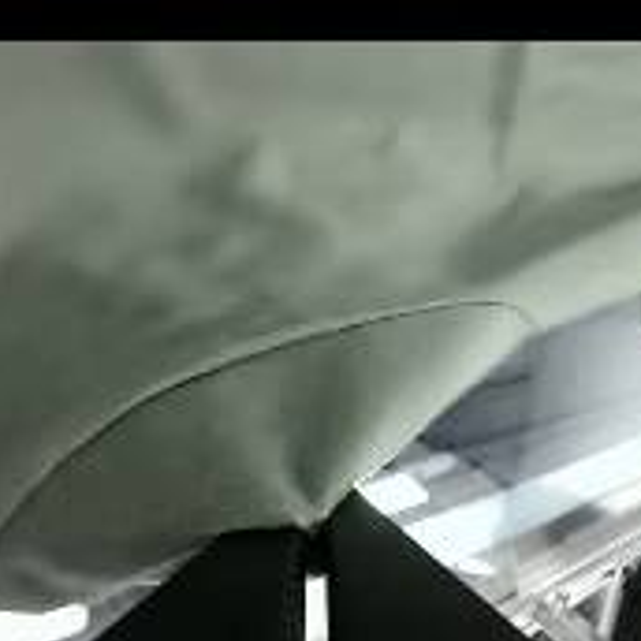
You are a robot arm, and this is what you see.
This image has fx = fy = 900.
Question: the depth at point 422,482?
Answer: Approx. 49cm.

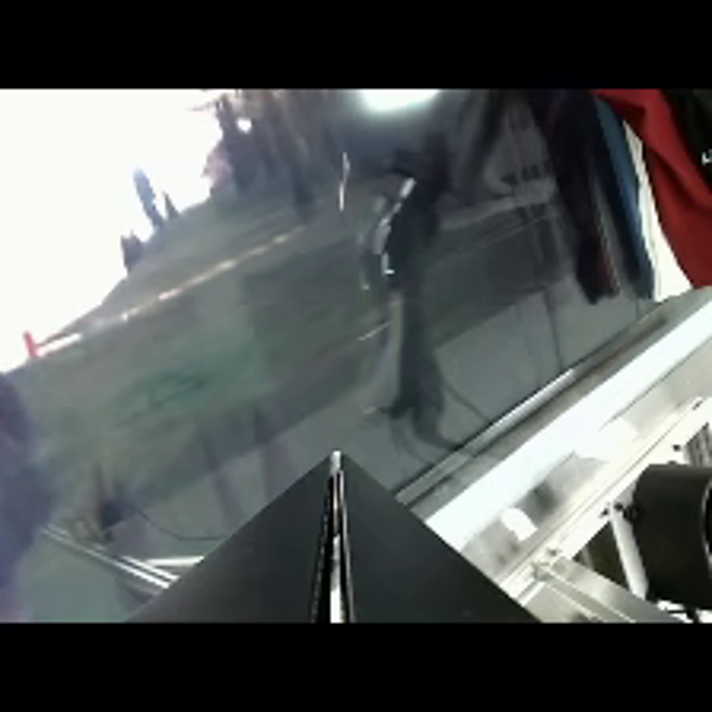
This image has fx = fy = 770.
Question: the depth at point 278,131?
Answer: Approx. 52cm.

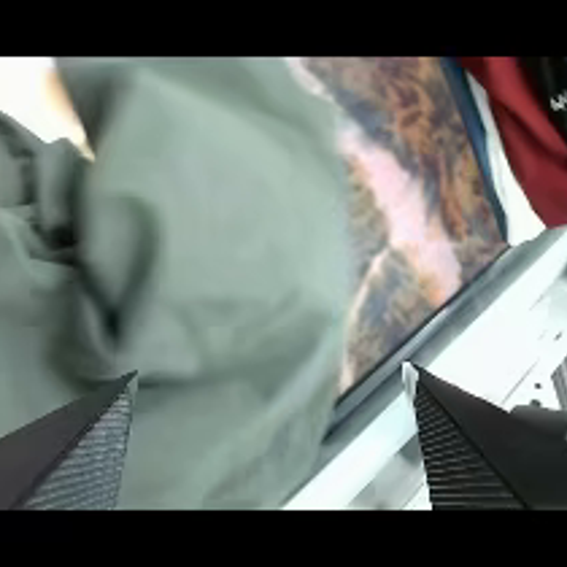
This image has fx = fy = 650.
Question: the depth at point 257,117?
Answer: Approx. 49cm.

